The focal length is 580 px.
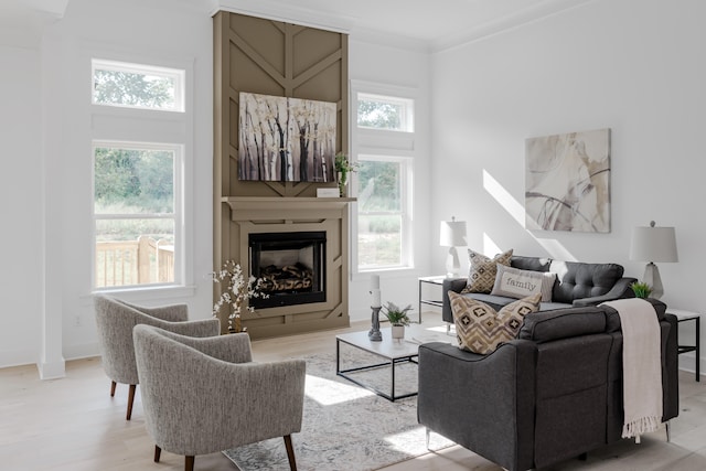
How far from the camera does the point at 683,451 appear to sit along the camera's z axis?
3.25 metres

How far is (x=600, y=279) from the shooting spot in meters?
5.13

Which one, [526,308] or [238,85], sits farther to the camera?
[238,85]

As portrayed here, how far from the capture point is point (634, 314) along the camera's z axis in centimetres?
312

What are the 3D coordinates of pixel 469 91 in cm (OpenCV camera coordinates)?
(140, -174, 699)

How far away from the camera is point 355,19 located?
6.50 meters

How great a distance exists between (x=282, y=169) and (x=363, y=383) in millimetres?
2594

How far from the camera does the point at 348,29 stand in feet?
21.6

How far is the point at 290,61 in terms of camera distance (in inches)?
246

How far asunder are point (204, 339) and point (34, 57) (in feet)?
11.6

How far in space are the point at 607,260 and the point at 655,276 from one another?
796 mm

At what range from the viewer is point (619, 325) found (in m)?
3.06

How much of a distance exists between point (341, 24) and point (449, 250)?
9.47 ft

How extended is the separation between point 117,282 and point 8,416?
6.24 feet

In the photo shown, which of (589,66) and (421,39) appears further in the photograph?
(421,39)

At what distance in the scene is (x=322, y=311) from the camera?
6.57 meters

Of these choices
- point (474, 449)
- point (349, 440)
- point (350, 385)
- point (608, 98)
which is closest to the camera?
point (474, 449)

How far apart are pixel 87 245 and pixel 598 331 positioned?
14.5 feet

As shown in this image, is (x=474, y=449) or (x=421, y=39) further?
(x=421, y=39)

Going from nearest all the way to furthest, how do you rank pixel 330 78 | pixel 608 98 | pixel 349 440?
pixel 349 440, pixel 608 98, pixel 330 78

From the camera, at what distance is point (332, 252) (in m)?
6.61

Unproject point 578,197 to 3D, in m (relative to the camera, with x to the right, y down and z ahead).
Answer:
(2.22, -0.37, 5.70)

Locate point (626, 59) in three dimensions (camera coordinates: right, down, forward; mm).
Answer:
(2501, -1617, 5309)
